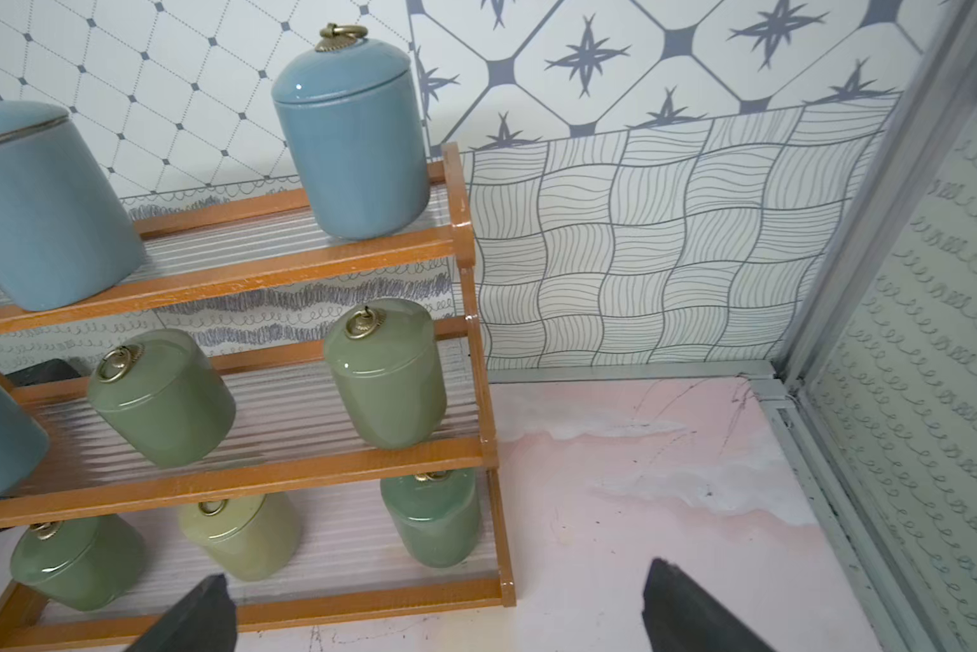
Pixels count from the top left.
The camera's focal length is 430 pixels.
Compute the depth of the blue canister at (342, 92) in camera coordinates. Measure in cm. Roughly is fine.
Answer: 20 cm
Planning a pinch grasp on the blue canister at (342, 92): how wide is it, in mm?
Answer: 71 mm
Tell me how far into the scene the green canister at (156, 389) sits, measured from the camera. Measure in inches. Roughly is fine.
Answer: 11 in
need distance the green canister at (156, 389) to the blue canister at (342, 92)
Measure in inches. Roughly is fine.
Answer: 9 in
